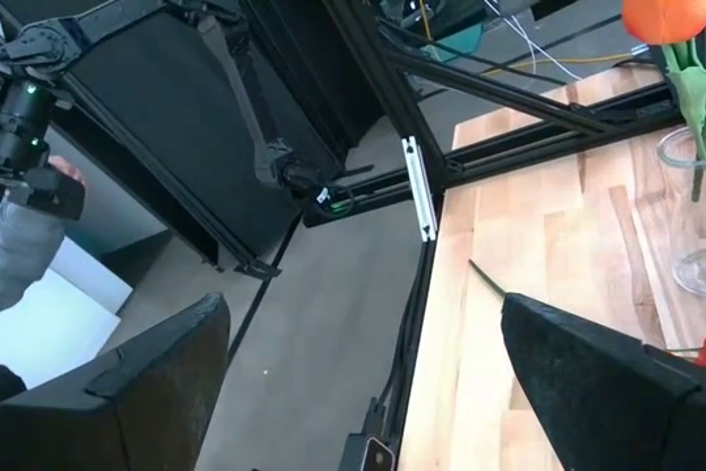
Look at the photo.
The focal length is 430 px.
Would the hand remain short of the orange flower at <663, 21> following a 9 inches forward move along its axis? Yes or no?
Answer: no
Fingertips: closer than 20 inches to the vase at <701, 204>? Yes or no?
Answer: yes
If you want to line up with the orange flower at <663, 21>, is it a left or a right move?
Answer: Confirmed: right.
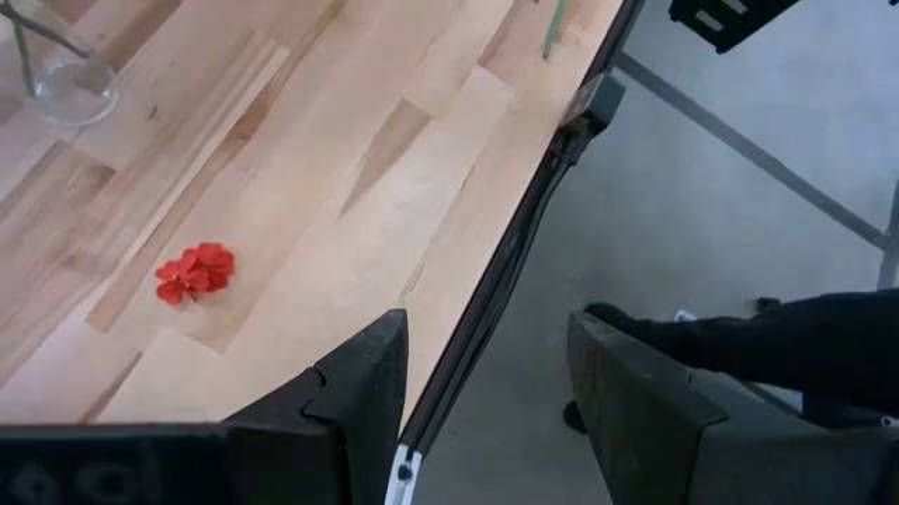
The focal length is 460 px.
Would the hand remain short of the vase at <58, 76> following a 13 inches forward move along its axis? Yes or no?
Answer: no
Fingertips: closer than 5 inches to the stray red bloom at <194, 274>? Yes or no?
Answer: no
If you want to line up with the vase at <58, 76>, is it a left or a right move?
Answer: Confirmed: left.
